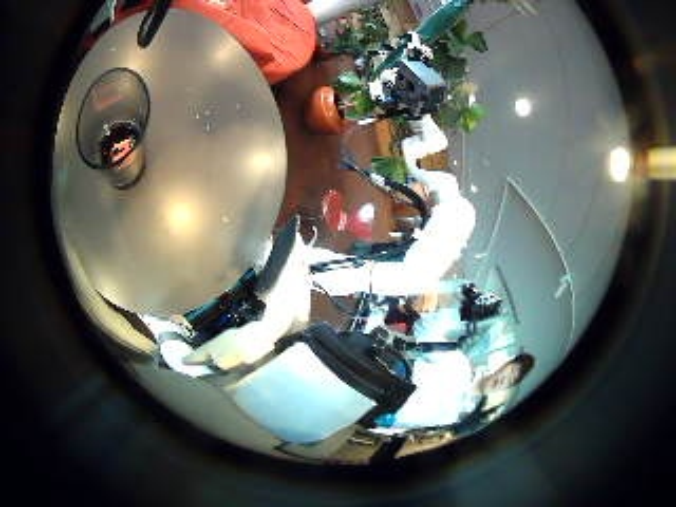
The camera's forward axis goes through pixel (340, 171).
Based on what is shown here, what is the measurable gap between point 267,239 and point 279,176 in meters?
0.246

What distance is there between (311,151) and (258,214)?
1.762 metres

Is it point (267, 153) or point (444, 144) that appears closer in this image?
point (444, 144)

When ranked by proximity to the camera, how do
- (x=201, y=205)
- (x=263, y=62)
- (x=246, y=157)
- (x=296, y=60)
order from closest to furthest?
(x=201, y=205) → (x=246, y=157) → (x=263, y=62) → (x=296, y=60)

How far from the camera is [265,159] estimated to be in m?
0.557

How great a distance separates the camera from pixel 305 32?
1.638 meters

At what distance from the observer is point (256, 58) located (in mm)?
774

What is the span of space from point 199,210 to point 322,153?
2.161 m

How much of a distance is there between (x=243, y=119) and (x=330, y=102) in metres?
1.498

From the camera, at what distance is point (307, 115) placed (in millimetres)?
1986

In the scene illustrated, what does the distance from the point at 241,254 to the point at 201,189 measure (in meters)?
0.228

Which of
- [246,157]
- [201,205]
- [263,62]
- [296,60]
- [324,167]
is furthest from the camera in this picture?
[324,167]

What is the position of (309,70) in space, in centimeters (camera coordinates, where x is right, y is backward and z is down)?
(-52.9, -241.0, -170.8)

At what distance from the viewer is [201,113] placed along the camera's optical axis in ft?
1.145

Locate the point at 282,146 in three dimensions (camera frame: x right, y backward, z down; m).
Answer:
(-0.247, -0.647, -0.103)

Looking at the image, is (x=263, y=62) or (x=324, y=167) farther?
(x=324, y=167)

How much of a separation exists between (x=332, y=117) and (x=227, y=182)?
1653mm

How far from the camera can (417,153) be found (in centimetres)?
41.7

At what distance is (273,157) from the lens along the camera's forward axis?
59.6 centimetres

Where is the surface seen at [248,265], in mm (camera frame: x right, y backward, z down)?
(-290, -412, 295)

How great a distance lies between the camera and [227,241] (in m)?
0.371

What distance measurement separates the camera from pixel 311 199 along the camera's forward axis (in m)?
2.048

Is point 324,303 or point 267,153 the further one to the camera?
point 324,303
